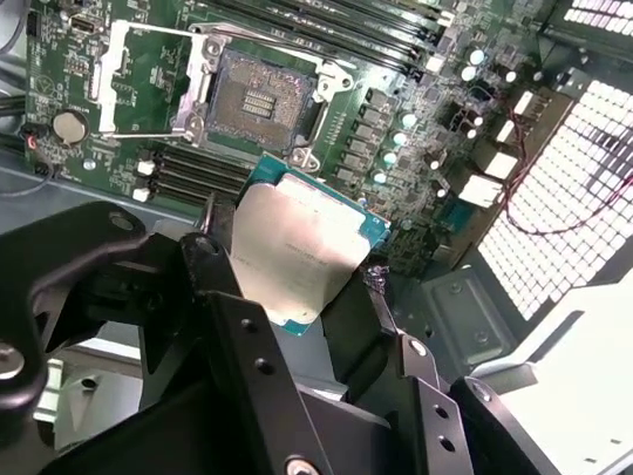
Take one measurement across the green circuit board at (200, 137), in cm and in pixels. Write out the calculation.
True span ≈ 27.9 cm
Endpoints: (39, 137), (463, 137)
Apparent span = 463 - 39 = 424 px
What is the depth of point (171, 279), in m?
0.106
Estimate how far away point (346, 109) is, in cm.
29.3
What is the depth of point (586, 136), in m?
0.237
